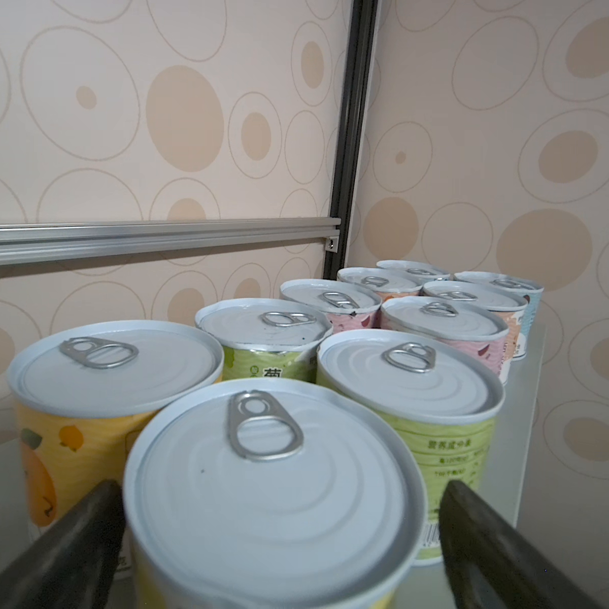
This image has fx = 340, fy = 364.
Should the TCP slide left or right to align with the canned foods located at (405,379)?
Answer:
Should be right.
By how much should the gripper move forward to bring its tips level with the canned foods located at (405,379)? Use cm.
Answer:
I'd say 5.0 cm.
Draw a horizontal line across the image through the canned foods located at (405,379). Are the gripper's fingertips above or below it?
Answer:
The gripper's fingertips appear below the canned foods located at (405,379) in the image.
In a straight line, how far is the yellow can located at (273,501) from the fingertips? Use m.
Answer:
Close to 0.018 m.
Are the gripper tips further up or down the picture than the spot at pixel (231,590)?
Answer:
The gripper tips are further up in the picture.
